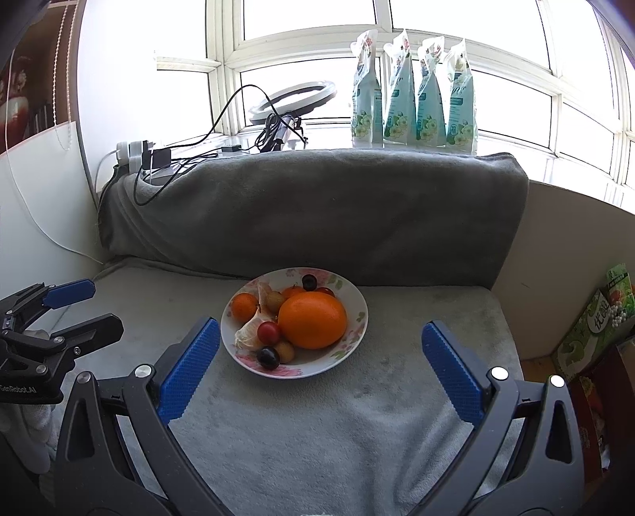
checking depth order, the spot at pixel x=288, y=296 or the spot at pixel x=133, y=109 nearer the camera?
Out of the spot at pixel x=288, y=296 and the spot at pixel x=133, y=109, closest to the camera is the spot at pixel x=288, y=296.

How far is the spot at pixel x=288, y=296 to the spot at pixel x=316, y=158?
The spot at pixel x=288, y=296 and the spot at pixel x=316, y=158 are 174 millimeters apart.

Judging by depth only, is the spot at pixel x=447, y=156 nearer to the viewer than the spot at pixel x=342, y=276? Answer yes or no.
yes

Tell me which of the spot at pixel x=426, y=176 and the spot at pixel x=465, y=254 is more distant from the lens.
In this photo, of the spot at pixel x=426, y=176 and the spot at pixel x=465, y=254, the more distant one is the spot at pixel x=465, y=254.

